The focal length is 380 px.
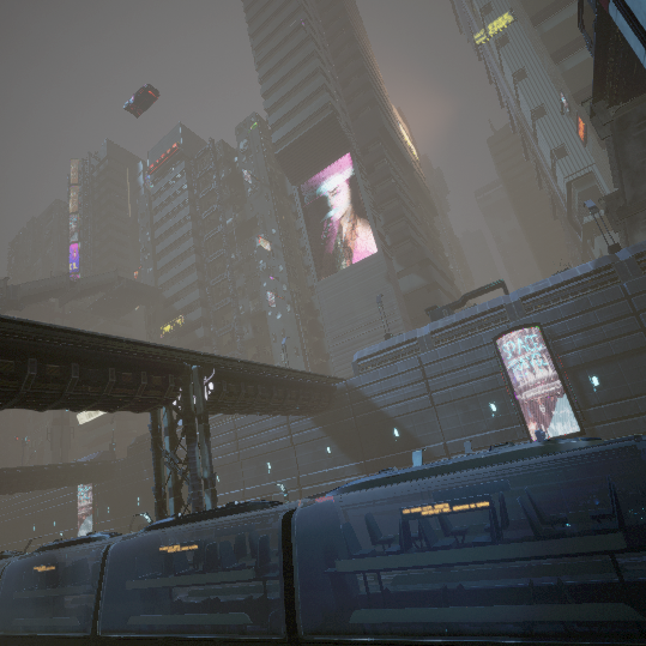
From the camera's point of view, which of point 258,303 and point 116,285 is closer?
point 258,303

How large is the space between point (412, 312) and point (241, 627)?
117 feet

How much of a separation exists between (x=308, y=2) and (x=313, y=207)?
2803cm

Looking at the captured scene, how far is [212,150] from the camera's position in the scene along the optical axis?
6429cm

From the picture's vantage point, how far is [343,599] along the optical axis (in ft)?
31.8

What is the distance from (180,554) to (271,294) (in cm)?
4249

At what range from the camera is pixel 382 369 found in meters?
27.5

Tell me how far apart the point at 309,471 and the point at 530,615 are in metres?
24.6

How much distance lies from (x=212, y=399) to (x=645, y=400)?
22204mm

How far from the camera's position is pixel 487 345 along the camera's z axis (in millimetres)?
24133

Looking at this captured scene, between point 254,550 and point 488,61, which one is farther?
point 488,61

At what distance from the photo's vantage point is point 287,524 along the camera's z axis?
9.72 metres

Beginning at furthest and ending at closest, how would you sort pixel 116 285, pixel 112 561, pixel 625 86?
pixel 116 285 > pixel 625 86 > pixel 112 561

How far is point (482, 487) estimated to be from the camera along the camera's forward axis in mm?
9045

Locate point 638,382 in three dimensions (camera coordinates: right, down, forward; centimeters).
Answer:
(1652, 317, 1959)

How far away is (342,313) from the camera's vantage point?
43.8m

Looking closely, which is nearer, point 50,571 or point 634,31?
point 634,31

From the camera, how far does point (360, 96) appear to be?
5401 centimetres

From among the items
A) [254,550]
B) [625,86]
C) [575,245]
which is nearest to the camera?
[254,550]

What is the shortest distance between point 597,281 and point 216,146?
204ft

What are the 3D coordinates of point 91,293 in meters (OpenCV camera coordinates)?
(-33.93, -4.24, 57.41)

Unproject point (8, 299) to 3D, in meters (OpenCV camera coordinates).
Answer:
(-35.41, -2.58, 44.27)

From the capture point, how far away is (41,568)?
49.2 feet
